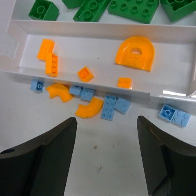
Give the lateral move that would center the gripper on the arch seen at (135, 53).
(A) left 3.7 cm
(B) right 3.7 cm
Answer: (B) right 3.7 cm
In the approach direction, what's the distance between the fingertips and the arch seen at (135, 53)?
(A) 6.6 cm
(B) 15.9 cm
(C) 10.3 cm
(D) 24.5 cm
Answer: (C) 10.3 cm
